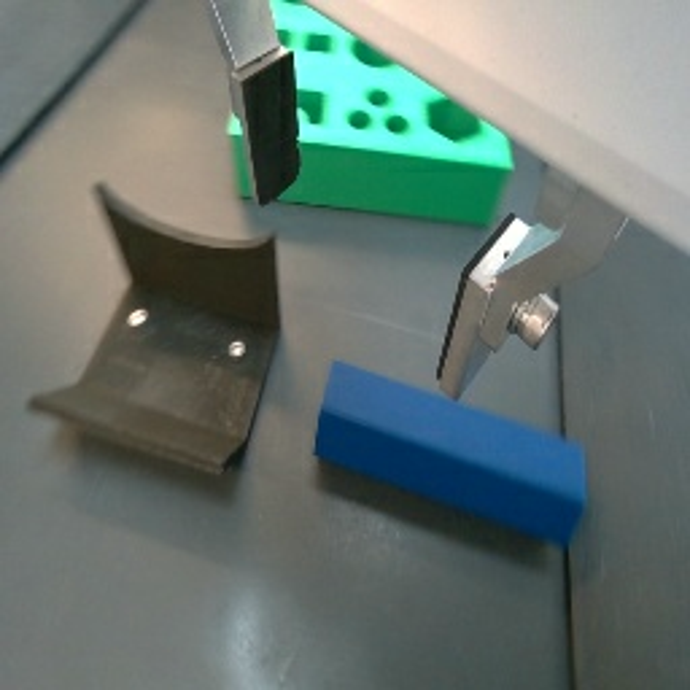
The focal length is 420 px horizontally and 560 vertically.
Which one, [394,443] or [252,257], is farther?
[252,257]

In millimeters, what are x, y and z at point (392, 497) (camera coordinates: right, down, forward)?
(35, 72, 266)

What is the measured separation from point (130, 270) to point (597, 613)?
1.113ft

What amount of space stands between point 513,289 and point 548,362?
244mm

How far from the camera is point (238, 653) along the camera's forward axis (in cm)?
22.4

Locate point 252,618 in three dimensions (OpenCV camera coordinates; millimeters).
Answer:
(-47, 114, 232)

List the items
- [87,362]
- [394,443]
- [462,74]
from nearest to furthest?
[462,74], [394,443], [87,362]

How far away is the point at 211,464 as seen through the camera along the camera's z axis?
0.755ft

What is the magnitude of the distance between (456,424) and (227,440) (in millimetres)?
138

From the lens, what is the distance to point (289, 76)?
0.486 ft

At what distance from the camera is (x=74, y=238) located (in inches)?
13.55

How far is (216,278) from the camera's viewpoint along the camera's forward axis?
0.951 ft

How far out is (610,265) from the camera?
0.31 m

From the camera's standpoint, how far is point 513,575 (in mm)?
249

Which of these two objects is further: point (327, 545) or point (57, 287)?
point (57, 287)

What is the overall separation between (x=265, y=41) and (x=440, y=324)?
22.1 centimetres

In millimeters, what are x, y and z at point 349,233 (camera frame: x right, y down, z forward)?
(10, -73, 365)

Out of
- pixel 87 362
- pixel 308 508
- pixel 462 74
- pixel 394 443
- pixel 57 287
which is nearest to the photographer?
pixel 462 74

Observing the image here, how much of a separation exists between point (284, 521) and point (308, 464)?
0.03m

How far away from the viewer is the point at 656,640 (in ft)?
0.67

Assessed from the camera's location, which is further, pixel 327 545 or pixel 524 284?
pixel 327 545

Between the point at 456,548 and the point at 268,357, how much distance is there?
15.5cm

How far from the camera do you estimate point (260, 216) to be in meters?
0.37
